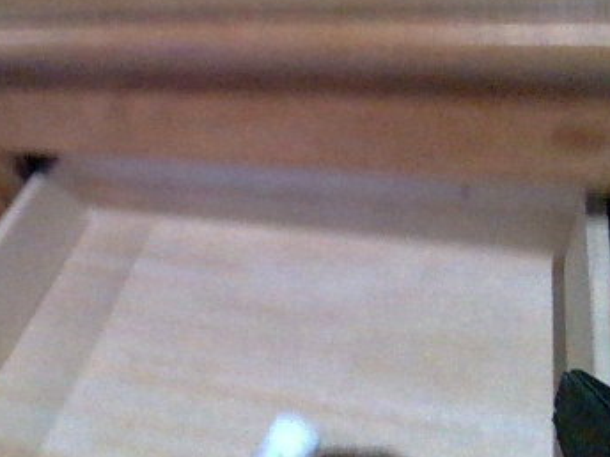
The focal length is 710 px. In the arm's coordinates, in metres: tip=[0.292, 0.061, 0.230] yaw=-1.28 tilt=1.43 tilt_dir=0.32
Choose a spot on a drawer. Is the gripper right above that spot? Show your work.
Drawer: at (312, 303)
Going straight down, the gripper lands: below the image
Gap right in the image ≈ 0.015 m
Gap up in the image ≈ 0.240 m
Image right, in the arm's axes = (cos(yaw), sin(yaw)) = (cos(-1.28), sin(-1.28)) = (0.287, -0.958)
Image up, in the arm's axes = (-sin(yaw), cos(yaw)) = (0.958, 0.287)
Move = gap right × image right + gap up × image up = 0.015 × (0.287, -0.958) + 0.240 × (0.958, 0.287) = (0.234, 0.055) m
New position = tip + move = (0.292, 0.061) + (0.234, 0.055) = (0.526, 0.116) m
Distance to move = √(0.234² + 0.055²) = 0.240 m
Lined up (within 0.02 m)? 0.240 ≥ 0.02, so no
